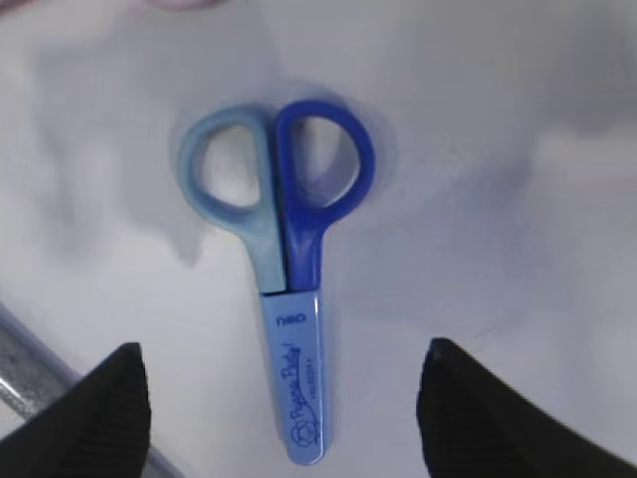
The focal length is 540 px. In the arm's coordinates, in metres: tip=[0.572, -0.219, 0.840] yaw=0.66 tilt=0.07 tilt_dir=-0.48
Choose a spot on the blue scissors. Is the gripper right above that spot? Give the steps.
Blue scissors: pixel (286, 276)
Where the gripper would land: (276, 271)
Offset right in the picture ≈ 0.003 m
Offset up in the picture ≈ -0.002 m
Picture right, in the arm's axes = (cos(yaw), sin(yaw)) = (cos(0.66), sin(0.66)) = (0.790, 0.613)
Picture up, in the arm's axes = (-sin(yaw), cos(yaw)) = (-0.613, 0.790)
Move = offset right × picture right + offset up × picture up = 0.003 × (0.790, 0.613) + (-0.002) × (-0.613, 0.790) = (0.004, 0.000) m
New position = tip + move = (0.572, -0.219) + (0.004, 0.000) = (0.576, -0.219) m
Distance to move = √(0.004² + 0.000²) = 0.004 m
Lined up (within 0.02 m)? 0.004 < 0.02, so yes
